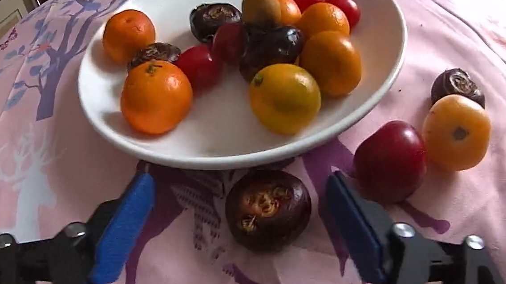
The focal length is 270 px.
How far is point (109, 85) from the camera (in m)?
0.20
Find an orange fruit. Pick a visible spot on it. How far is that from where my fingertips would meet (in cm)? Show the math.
Where the fingertips would meet: pixel (238, 176), depth ≈ 13.1 cm
Orange fruit: pixel (157, 96), depth ≈ 14.8 cm
Forward = object depth − fingertip depth = 14.8 − 13.1 = 1.7 cm
Right of the fingertips ≈ -4.5 cm
Down from the fingertips ≈ -4.0 cm
Total distance = √(forward² + right² + down²) = √(1.7² + (-4.5)² + (-4.0)²) = 6.3 cm
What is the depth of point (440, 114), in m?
0.11
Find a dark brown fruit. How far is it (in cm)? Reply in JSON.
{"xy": [268, 206], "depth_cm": 11.7}
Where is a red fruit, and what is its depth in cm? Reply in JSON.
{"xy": [389, 160], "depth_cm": 10.7}
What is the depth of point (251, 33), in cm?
16.4
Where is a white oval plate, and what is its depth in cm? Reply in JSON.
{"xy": [221, 134], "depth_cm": 16.2}
